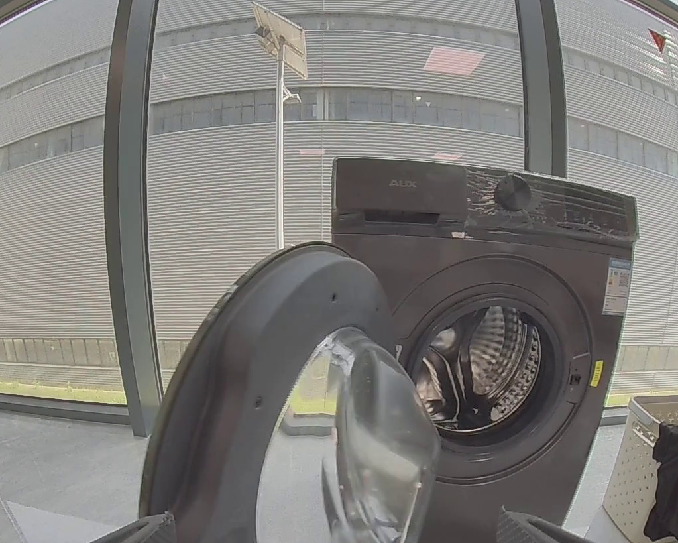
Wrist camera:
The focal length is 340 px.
Relative to the camera, the open door at pixel (x=277, y=446) sits at a depth of 0.232 m.
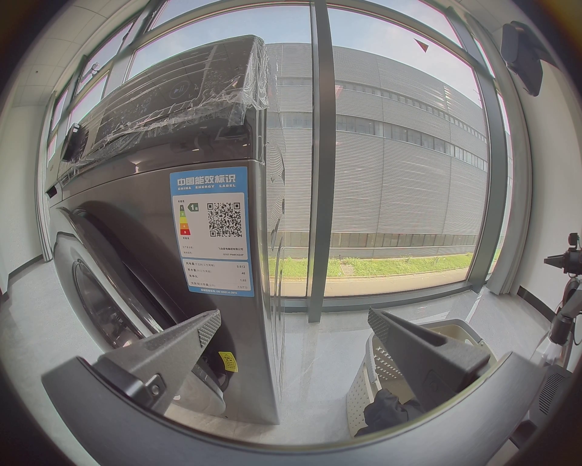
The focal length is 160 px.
Relative to the camera, pixel (x=400, y=283) sits at a depth of 0.910 m.
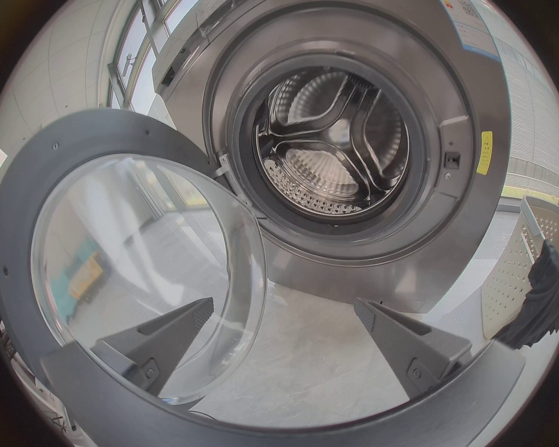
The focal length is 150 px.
Relative to the camera, pixel (x=276, y=134) sits at a depth of 0.497 m.
